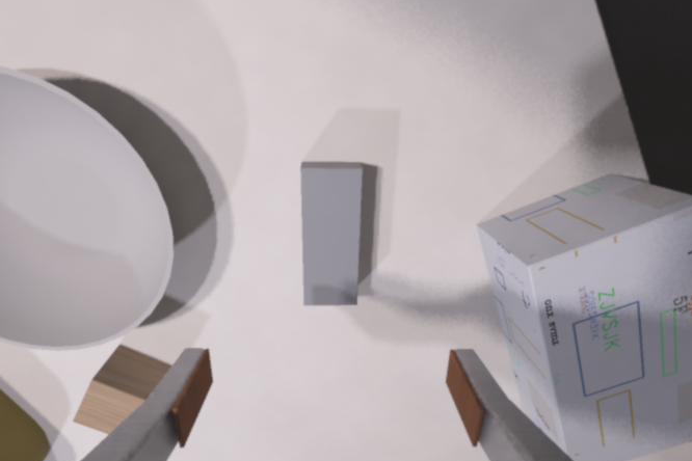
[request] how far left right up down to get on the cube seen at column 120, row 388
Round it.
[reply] 15 centimetres left, 8 centimetres down.
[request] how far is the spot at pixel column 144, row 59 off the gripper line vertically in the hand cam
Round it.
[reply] 12 centimetres up.
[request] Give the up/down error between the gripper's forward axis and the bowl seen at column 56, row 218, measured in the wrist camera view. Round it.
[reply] 3 centimetres up.
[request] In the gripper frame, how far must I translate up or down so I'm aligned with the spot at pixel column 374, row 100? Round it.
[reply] 10 centimetres up.
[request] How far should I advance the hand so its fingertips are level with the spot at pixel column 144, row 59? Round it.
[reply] 13 centimetres.
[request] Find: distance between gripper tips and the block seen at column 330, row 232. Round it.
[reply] 11 centimetres.
